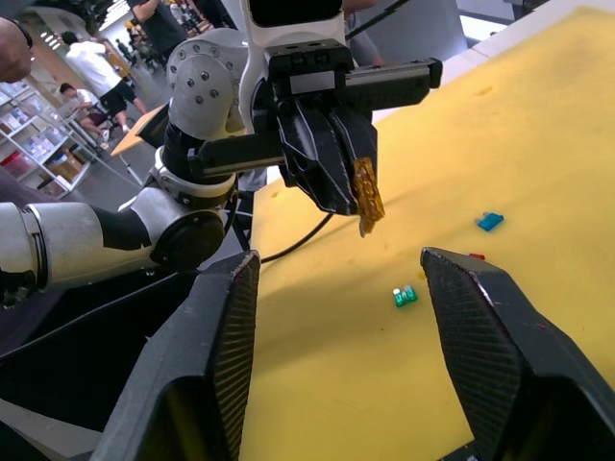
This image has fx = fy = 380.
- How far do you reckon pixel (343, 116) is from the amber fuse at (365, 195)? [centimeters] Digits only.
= 5.5
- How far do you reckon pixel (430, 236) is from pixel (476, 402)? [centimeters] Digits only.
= 29.1
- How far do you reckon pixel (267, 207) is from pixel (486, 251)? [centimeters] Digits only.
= 33.8
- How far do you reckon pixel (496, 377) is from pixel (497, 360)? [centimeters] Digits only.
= 0.3
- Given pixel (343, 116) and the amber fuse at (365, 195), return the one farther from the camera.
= pixel (343, 116)
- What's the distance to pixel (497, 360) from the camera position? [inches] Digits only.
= 2.5
